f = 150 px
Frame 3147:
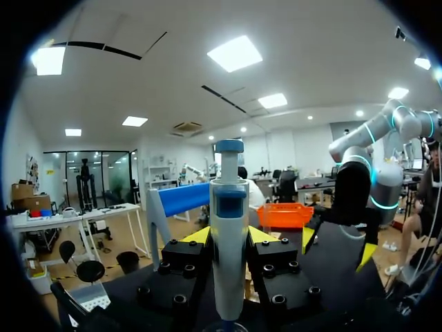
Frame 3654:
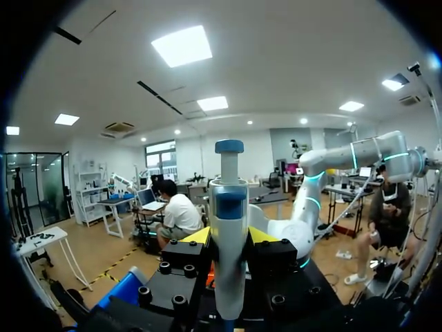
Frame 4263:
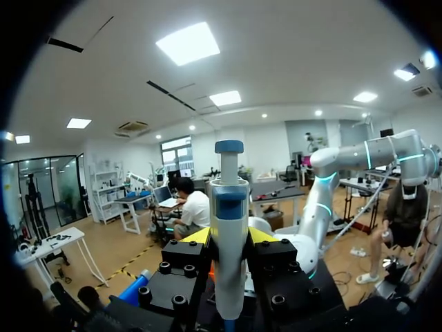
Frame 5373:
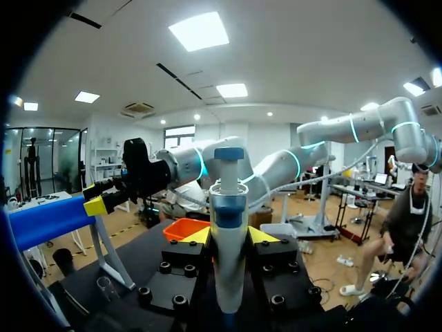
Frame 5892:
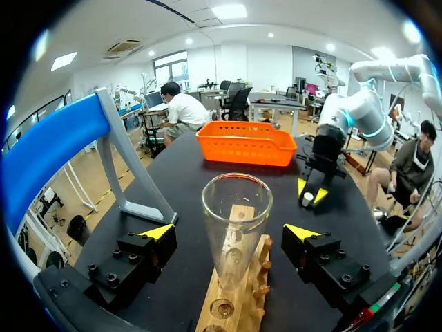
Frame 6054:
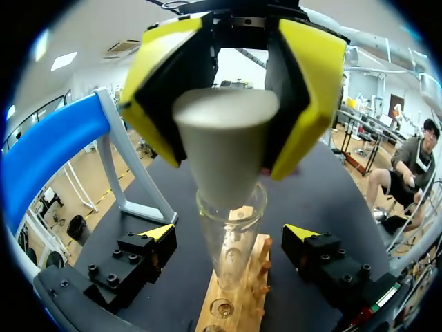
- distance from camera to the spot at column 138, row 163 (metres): 0.20
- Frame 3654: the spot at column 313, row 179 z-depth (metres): 0.52
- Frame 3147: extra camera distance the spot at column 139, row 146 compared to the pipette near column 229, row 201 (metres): 4.29
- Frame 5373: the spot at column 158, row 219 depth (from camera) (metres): 2.21
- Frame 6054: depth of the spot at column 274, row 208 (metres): 0.30
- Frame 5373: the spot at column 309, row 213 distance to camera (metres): 2.85
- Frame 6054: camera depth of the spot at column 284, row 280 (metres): 0.17
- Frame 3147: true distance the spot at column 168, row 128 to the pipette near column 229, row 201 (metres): 4.71
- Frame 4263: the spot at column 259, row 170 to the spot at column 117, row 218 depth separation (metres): 1.79
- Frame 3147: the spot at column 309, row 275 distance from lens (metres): 0.28
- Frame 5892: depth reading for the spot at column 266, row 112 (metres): 3.50
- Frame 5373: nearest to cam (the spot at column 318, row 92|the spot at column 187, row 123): spot at column 318, row 92
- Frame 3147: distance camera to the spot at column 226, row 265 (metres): 0.08
